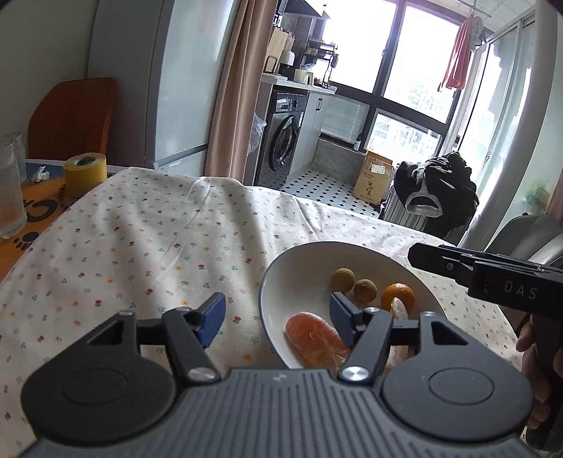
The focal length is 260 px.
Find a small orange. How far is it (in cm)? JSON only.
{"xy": [401, 291], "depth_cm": 24.8}
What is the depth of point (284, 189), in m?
2.222
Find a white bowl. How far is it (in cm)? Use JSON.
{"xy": [296, 282], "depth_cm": 26.7}
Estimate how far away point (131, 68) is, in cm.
68.3
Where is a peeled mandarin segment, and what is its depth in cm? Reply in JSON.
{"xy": [311, 336], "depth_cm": 20.9}
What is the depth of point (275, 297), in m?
0.236
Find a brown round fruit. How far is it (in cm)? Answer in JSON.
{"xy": [343, 280], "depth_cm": 28.1}
